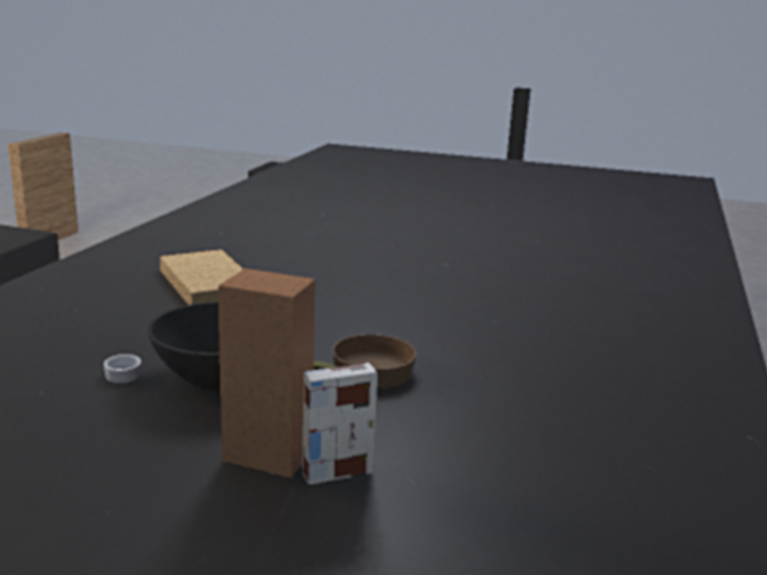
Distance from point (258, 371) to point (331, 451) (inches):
3 inches
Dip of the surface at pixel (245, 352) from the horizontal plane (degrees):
90°
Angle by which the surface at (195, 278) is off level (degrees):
0°
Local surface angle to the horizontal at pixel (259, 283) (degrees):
1°
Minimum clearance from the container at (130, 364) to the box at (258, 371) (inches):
6 inches
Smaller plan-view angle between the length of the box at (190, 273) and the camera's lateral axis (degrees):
61°
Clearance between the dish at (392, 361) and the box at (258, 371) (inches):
5 inches
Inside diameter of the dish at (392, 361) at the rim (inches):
3 inches
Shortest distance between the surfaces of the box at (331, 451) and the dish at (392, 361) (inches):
5 inches
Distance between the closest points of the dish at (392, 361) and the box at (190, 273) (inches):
7 inches
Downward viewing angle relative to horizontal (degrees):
20°
